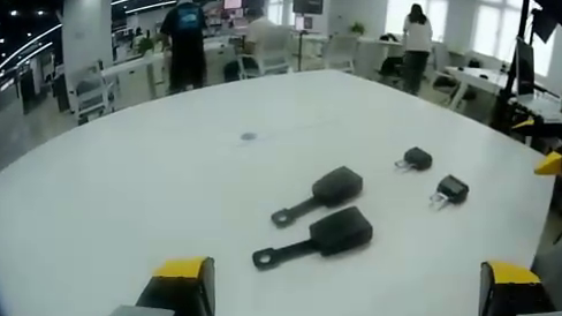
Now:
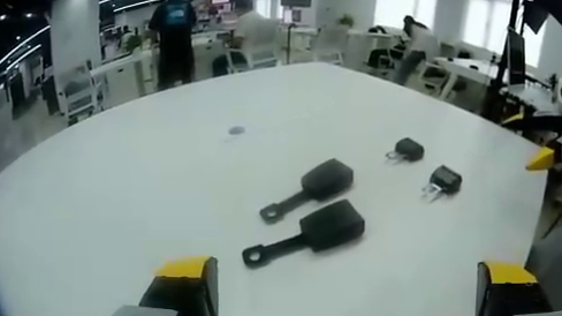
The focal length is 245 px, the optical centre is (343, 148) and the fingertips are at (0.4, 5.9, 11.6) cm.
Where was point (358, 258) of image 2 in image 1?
[366, 263]
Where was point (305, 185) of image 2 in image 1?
[316, 191]
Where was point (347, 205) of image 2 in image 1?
[355, 212]
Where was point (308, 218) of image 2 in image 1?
[317, 224]
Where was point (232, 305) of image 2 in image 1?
[239, 305]
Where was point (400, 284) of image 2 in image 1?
[405, 288]
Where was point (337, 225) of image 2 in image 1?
[345, 231]
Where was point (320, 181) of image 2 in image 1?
[330, 188]
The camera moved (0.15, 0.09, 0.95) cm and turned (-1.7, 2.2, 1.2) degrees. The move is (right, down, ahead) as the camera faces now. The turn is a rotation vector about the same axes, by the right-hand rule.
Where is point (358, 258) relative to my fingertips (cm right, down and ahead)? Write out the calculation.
Same point in image 1: (366, 263)
Lens distortion: small
Corrected for the turn = (366, 263) rotated by (1.7, -2.2, -1.2) degrees = (359, 254)
Disparity in y = 254 - 258 = -4 px, too small to triangulate
Depth by eye: about 27.4 cm
Right of the camera: about 1.9 cm
Down from the camera: about 13.3 cm
Offset = (right, down, depth) - fingertips = (1.9, 13.3, 27.4) - (0.4, 5.9, 11.6) = (1.5, 7.4, 15.8) cm
If I closed now, would that point be between the fingertips? no
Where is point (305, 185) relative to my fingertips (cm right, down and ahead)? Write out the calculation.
Same point in image 1: (316, 191)
Lens distortion: small
Corrected for the turn = (316, 191) rotated by (1.7, -2.2, -1.2) degrees = (307, 184)
Disparity in x = 307 - 305 = 2 px, too small to triangulate
Depth by eye: about 36.5 cm
Right of the camera = (x - centre x) * depth / focal length = (305 - 343) * 36.5 / 245 = -5.7 cm
Down from the camera = (y - centre y) * depth / focal length = (185 - 148) * 36.5 / 245 = 5.5 cm
Offset = (right, down, depth) - fingertips = (-5.7, 5.5, 36.5) - (0.4, 5.9, 11.6) = (-6.1, -0.4, 24.9) cm
If I closed now, would that point be between the fingertips? no
